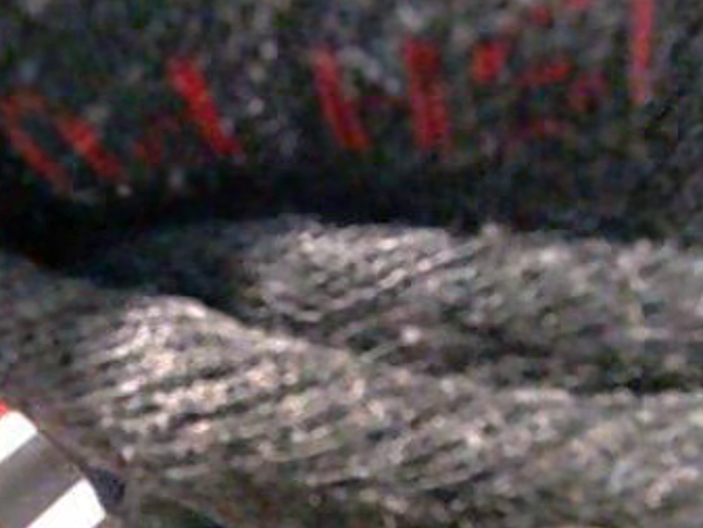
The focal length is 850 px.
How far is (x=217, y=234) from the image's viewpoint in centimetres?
5.3

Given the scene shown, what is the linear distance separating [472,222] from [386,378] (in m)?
0.01

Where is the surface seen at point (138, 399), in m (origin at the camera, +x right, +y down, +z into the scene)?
(-0.013, 0.008, 0.049)

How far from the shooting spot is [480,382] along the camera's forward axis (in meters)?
0.05

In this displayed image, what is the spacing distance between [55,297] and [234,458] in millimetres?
15

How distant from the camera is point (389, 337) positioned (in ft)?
0.17

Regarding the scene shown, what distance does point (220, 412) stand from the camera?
0.05 meters

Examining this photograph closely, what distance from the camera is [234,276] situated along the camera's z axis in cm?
5.3

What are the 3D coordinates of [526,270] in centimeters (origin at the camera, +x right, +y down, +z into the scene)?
(1.1, 0.0, 5.2)

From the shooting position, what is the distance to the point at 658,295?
0.174ft

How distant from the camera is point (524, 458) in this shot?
5.0cm

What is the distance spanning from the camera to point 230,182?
0.05 m

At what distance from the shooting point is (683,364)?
0.05 m

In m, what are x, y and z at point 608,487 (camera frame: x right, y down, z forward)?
(0.015, 0.013, 0.050)
